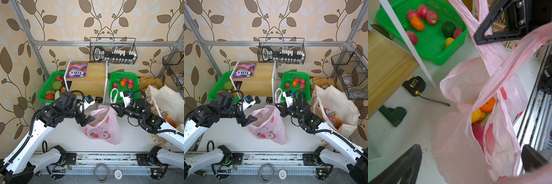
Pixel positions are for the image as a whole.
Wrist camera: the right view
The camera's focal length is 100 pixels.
Along the direction of approach, how far does the yellow pear-like fruit at x=477, y=115 lie ahead of the tips in inches? Tell me briefly.
8.4 inches more.
Left/right offset of the tape measure at x=414, y=86 with respect to the end effector in inches? Answer in a sentence.
I'd say 8.6 inches to the left.
what's the forward distance to the tape measure at x=414, y=86 from the fingertips along the approach axis
(in inches) Tell me briefly.
12.0 inches or so.
Which way is the yellow pear-like fruit at x=477, y=115 from the fingertips, left or right, and how far in inches? Tell me briefly.
Probably 0.8 inches to the right.
